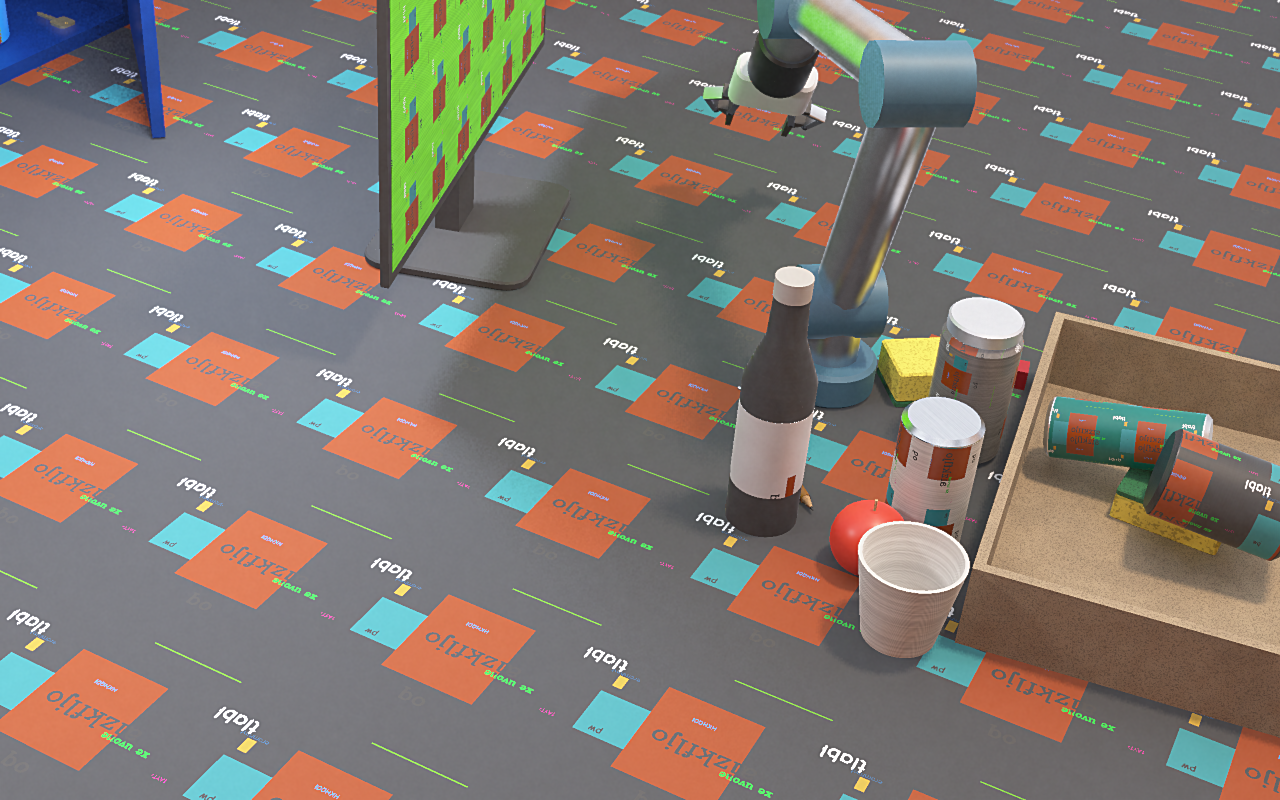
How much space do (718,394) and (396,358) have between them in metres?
0.298

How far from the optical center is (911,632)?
1.305 metres

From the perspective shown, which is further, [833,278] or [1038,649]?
[833,278]

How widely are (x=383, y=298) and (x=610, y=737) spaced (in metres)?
0.609

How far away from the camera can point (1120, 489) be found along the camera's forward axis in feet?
4.814

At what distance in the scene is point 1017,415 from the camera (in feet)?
5.268

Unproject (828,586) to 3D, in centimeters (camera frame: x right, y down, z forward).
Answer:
(15.0, 14.8, 138.9)

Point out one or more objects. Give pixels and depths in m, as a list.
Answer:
- bottle [775,415]: 1.364 m
- can [1115,431]: 1.470 m

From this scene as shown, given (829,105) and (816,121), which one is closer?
(816,121)

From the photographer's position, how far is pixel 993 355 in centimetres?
146.5

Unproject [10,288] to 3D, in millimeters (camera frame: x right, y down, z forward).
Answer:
(-596, -106, 1656)

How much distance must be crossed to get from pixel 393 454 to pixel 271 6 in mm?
971

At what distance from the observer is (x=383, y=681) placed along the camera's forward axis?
126.6 cm

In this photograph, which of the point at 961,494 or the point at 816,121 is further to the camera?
the point at 816,121

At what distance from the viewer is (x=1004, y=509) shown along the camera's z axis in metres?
1.385

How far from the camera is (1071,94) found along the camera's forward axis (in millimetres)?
2202

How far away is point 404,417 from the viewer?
1533mm

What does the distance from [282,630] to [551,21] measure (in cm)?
118.3
